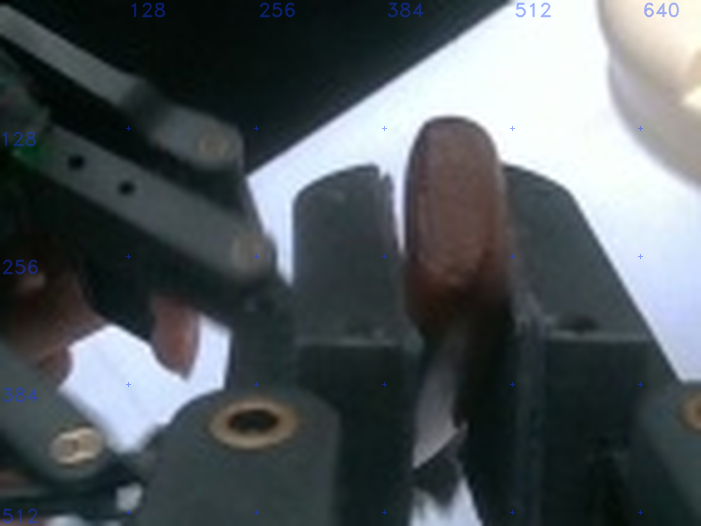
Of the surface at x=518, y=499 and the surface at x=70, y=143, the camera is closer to the surface at x=518, y=499.
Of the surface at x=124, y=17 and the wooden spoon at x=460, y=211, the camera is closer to the wooden spoon at x=460, y=211.
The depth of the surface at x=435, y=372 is 0.091 m.
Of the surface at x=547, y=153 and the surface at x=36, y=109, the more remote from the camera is the surface at x=547, y=153.
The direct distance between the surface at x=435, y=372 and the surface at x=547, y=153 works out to 0.396 m.
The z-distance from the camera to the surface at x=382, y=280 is 0.087 m.
